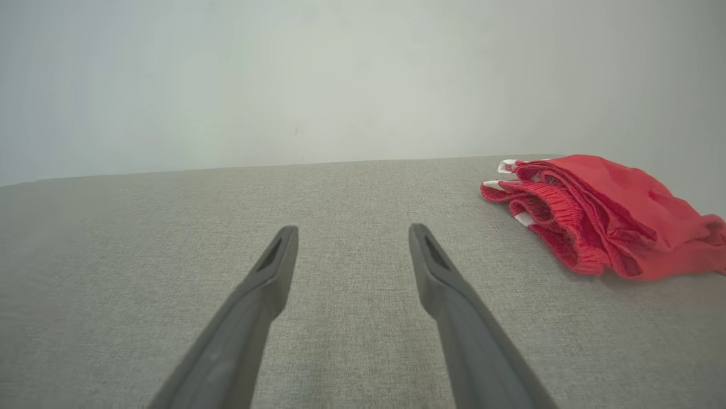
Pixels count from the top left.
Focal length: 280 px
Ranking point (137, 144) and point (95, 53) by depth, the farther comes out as point (137, 144).
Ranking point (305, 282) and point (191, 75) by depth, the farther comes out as point (191, 75).
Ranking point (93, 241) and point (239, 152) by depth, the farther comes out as point (239, 152).
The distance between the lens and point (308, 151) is 0.584 meters.
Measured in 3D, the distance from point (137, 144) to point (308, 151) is 0.368 meters.
